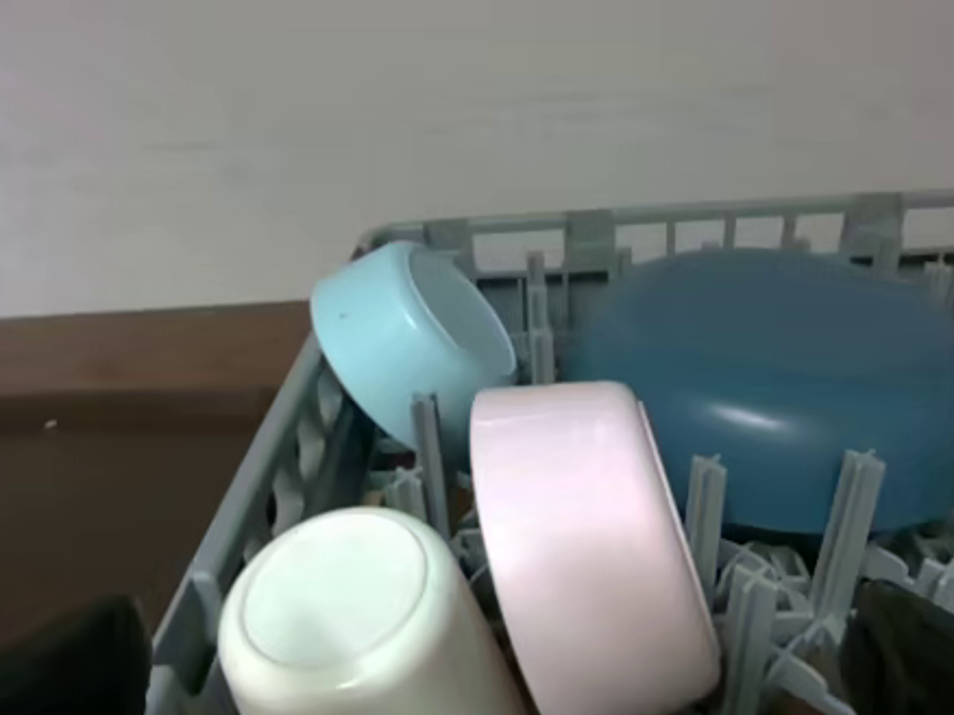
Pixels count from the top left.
The white bowl near [591, 554] — left of the gripper or not? Yes or no? no
How far ahead, along the approach direction, is the dark-blue dish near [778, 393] from the gripper fingers in mm? No need to be exact. 178
To grab the cup, do I steer left or right? left
Give the straight-line distance between the light-blue bowl near [417, 338] and the tool tip. Give it in mm. No need to be exact. 235
What advance is still needed to bring the fingertips level with the cup in mm? No need to be exact. 45
By how much should the gripper move forward to bring its tips level with the white bowl near [591, 554] in mm? No need to be exact. 75
